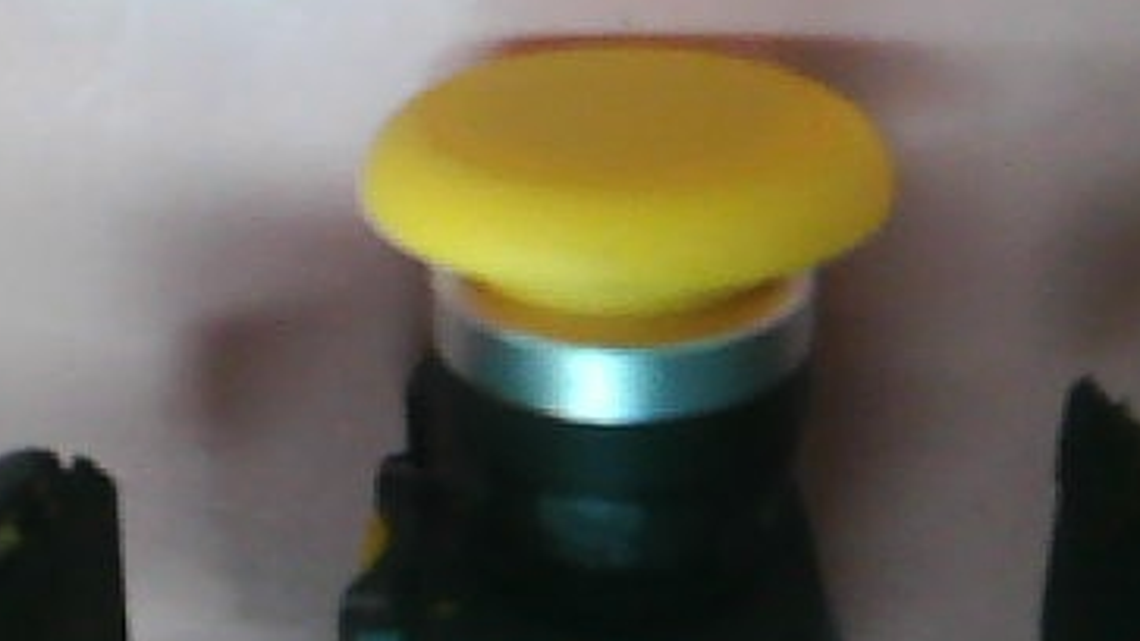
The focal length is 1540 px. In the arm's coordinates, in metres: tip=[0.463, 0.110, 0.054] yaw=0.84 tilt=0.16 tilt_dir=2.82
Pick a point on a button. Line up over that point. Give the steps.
Button: pixel (626, 196)
Spot straight below the gripper: (582, 554)
Offset right in the picture ~ 0.004 m
Offset up in the picture ~ 0.029 m
Picture right, in the arm's axes = (cos(yaw), sin(yaw)) = (cos(0.84), sin(0.84)) = (0.667, 0.745)
Picture up, in the arm's axes = (-sin(yaw), cos(yaw)) = (-0.745, 0.667)
Move = offset right * picture right + offset up * picture up = 0.004 * (0.667, 0.745) + 0.029 * (-0.745, 0.667) = (-0.019, 0.022) m
Target = tip + move = (0.463, 0.110) + (-0.019, 0.022) = (0.444, 0.132) m
Length of the move = sqrt((-0.019)**2 + 0.022**2) = 0.029 m
Lined up before the move (within 0.02 m)? 0.029 >= 0.02, so no
